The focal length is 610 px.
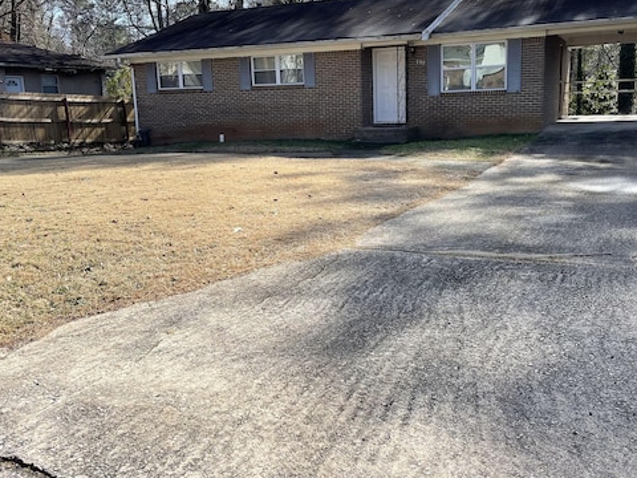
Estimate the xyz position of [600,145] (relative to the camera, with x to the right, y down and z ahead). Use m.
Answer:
(6.02, -2.00, 12.72)

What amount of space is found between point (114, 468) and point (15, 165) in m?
13.6

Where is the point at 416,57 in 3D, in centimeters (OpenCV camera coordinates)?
(270, -500, 1660)

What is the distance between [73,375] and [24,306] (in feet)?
4.25

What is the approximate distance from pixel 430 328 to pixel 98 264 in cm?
298

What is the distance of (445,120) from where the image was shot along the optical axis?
16542 mm

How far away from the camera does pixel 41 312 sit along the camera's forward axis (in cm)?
436

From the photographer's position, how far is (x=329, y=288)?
467cm

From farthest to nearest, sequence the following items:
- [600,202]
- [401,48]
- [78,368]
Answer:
[401,48] → [600,202] → [78,368]

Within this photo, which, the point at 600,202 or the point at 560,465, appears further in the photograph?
the point at 600,202

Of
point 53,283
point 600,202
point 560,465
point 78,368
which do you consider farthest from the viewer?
point 600,202

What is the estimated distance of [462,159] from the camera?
1192 cm

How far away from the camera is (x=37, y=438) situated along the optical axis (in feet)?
9.25

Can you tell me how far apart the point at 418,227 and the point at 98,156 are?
13.1 metres

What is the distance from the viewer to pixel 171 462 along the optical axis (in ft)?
8.50

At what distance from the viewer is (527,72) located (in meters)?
15.3

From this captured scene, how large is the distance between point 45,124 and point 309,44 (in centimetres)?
940

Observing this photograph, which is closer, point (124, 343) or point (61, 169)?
point (124, 343)

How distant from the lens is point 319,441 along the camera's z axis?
269 cm

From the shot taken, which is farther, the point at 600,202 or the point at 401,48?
the point at 401,48

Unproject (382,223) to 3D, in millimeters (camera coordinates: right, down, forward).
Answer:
(710, -169, 6677)

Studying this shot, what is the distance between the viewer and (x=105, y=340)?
389 cm

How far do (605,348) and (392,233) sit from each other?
3015 millimetres
